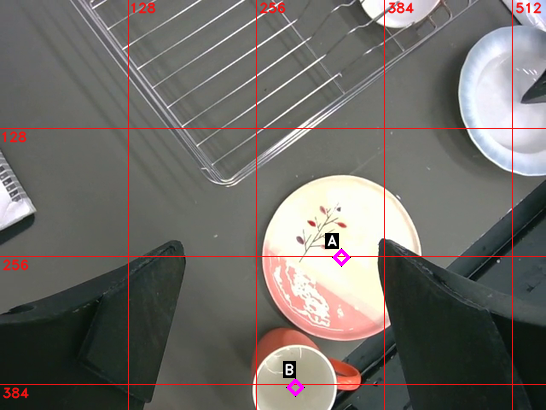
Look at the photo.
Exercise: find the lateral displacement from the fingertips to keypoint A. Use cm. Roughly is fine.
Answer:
right 8cm
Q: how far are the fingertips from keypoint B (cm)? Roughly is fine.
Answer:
29cm
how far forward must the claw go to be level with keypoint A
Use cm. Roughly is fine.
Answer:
15cm
